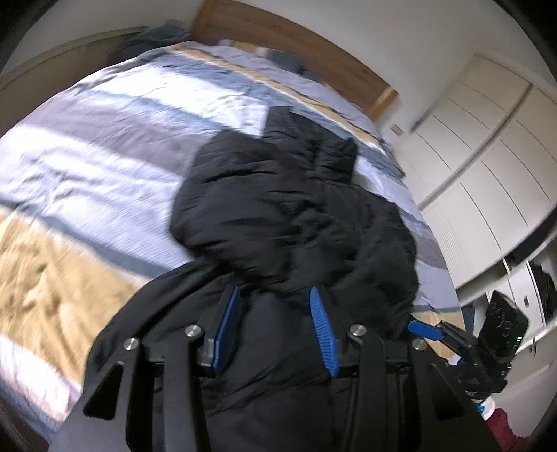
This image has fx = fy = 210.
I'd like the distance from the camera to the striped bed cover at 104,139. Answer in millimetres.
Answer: 280 millimetres
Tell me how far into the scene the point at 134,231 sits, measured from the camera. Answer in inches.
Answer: 9.4 inches
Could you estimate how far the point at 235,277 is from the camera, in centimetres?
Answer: 24.1 centimetres
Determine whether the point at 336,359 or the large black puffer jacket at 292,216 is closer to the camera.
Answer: the point at 336,359
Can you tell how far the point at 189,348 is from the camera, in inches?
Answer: 2.5 inches
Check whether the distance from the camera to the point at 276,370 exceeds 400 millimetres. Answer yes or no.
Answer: no
